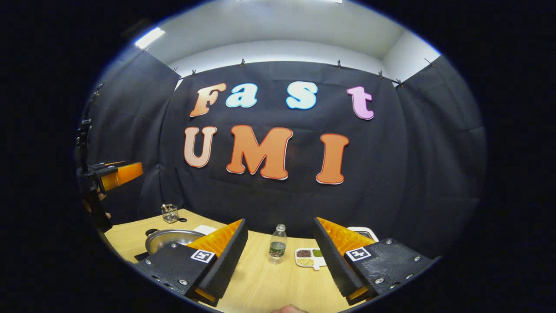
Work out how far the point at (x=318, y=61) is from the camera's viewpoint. about 79.8 centimetres
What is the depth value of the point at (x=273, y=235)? about 40.5 centimetres
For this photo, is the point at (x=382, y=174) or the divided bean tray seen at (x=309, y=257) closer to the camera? the divided bean tray seen at (x=309, y=257)
